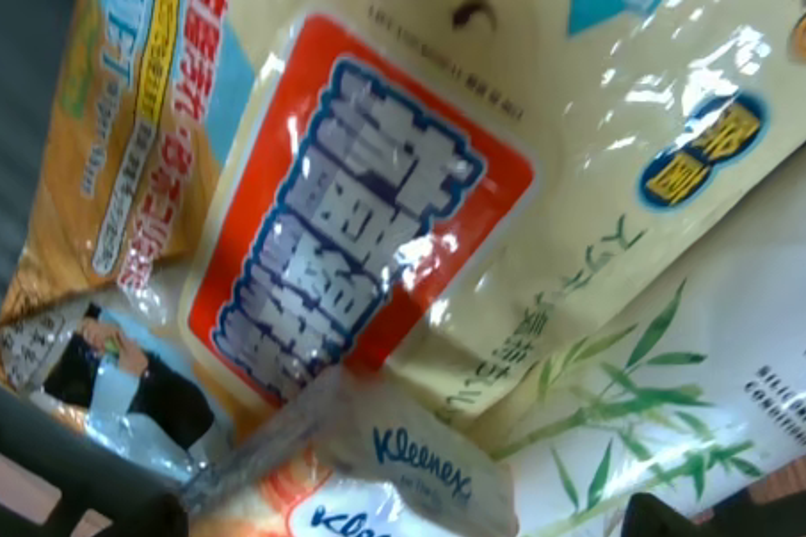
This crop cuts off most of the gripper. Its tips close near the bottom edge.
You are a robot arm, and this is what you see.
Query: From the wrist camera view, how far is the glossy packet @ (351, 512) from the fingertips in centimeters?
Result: 1.2
